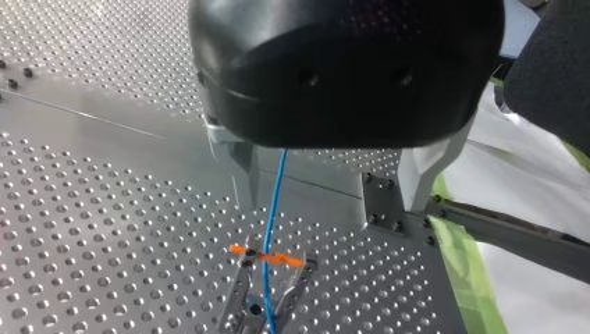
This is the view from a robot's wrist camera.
<question>What is the distance between the camera and point (x=564, y=299)? (in cm)</question>
<answer>49.3 cm.</answer>
<question>Check which of point (x=105, y=298) and point (x=202, y=227) is farther from the camera.</question>
<answer>Point (x=202, y=227).</answer>
<question>Depth-wise, point (x=159, y=274) or point (x=529, y=251): which comes first?</question>
<answer>Point (x=159, y=274).</answer>
<question>Estimate how far point (x=564, y=299) lies from point (x=159, y=274) in the physical scene. (in cm)</question>
<answer>45.1 cm.</answer>
<question>Work out how far point (x=465, y=181) is from the camera's viewpoint. (in cm)</question>
<answer>63.6 cm.</answer>
<question>please estimate depth for point (x=503, y=205)
(in cm)</question>
<answer>61.7 cm.</answer>
